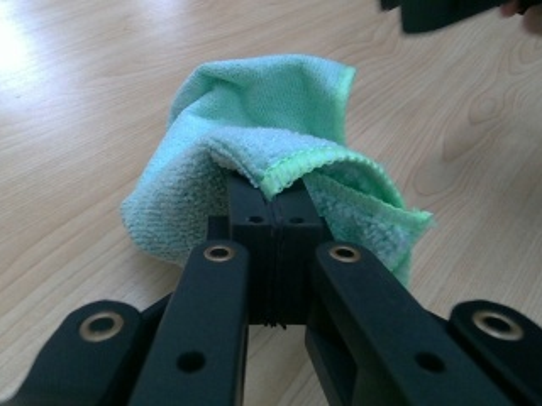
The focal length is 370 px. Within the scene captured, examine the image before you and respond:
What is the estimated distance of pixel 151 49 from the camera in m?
0.307

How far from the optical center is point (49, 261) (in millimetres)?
179

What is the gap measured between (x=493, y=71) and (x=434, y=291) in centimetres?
25.1

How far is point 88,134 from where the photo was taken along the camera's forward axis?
0.779ft

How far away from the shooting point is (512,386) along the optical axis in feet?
0.172

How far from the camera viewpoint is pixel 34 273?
0.175 m

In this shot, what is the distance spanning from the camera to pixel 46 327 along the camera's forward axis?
0.160 metres

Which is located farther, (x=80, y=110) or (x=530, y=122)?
(x=530, y=122)

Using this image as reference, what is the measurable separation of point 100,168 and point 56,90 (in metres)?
0.092

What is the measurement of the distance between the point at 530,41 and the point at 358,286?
44.6cm

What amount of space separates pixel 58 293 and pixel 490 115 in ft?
1.078

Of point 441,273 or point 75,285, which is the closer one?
point 75,285

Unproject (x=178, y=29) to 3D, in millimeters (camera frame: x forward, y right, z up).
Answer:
(333, -86, 161)

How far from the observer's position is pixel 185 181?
124mm

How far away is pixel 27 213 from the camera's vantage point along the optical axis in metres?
0.194

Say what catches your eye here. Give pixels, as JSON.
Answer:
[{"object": "cloth", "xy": [259, 109]}]

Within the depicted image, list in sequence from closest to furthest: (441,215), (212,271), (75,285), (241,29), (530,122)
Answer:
(212,271), (75,285), (441,215), (530,122), (241,29)

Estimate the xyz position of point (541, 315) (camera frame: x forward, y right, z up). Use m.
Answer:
(0.202, 0.138, -0.058)
